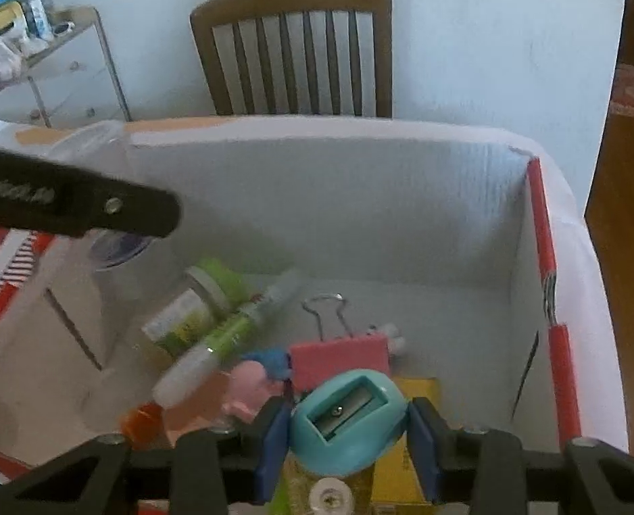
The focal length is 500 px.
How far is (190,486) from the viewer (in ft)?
0.238

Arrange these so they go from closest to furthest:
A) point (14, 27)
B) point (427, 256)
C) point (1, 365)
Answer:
1. point (1, 365)
2. point (427, 256)
3. point (14, 27)

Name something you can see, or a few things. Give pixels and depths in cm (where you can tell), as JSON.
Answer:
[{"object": "teal pencil sharpener", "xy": [346, 425], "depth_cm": 12.9}, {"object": "box", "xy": [361, 209], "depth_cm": 30.6}, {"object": "green lid", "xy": [224, 279], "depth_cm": 30.5}, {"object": "yellow pack", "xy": [402, 479]}, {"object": "chair", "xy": [294, 46], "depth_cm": 110.6}, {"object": "pink binder clip", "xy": [338, 361]}]

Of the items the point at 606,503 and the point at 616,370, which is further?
the point at 616,370

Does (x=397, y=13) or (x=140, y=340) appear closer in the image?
(x=140, y=340)

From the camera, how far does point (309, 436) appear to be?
0.125 meters

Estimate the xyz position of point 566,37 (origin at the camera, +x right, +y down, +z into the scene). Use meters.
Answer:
(0.543, -0.501, 0.944)

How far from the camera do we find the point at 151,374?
12.02 inches

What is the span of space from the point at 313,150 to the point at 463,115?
3.169 ft

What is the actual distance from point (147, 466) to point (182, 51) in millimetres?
1264

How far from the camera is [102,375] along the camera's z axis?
31.0 cm

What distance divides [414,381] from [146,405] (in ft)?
0.493

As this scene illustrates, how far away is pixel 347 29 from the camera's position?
1050 millimetres

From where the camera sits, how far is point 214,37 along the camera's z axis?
1.064 m

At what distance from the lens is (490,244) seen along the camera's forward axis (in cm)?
29.7

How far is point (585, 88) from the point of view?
1013 mm

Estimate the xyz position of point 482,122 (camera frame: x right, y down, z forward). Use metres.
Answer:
(0.397, -0.332, 1.145)

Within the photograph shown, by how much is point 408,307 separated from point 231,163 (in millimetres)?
144
